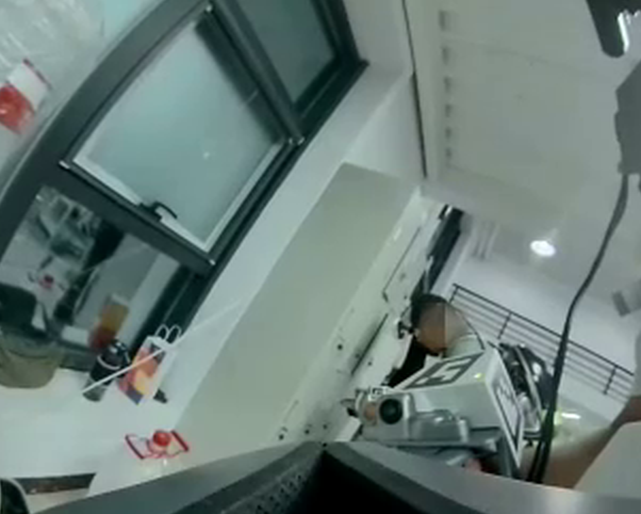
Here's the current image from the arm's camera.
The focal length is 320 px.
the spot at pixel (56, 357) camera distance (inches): 32.3
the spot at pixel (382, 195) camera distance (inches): 53.4
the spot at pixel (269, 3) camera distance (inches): 49.3
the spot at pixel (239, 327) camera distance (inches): 52.5
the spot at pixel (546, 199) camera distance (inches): 87.3
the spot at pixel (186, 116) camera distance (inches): 44.9
